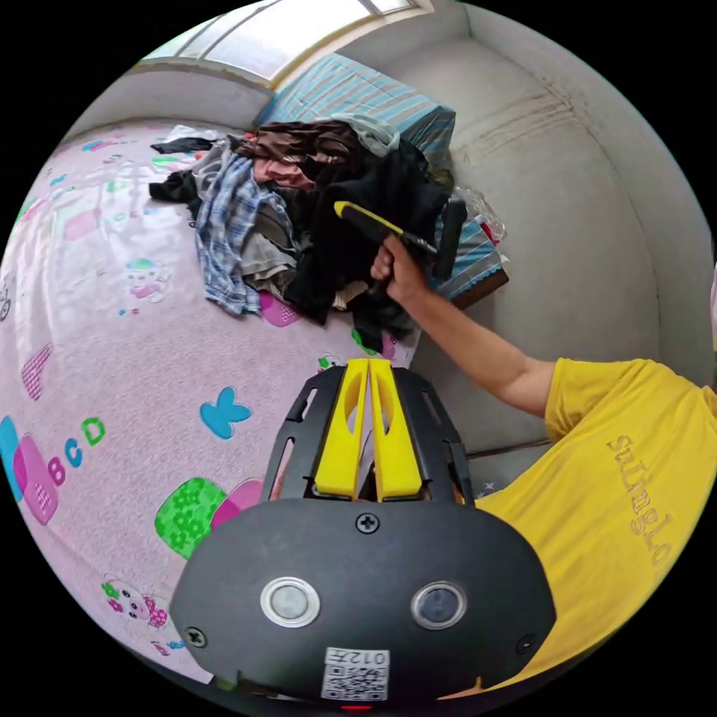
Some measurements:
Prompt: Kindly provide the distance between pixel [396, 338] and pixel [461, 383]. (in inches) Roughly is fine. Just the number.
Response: 61

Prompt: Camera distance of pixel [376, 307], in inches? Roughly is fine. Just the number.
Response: 33

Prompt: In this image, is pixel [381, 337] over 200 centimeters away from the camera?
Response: No.

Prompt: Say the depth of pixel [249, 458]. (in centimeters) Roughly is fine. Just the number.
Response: 33

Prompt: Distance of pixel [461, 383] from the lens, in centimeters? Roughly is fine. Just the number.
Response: 217

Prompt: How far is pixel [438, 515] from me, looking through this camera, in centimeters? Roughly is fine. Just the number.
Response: 5

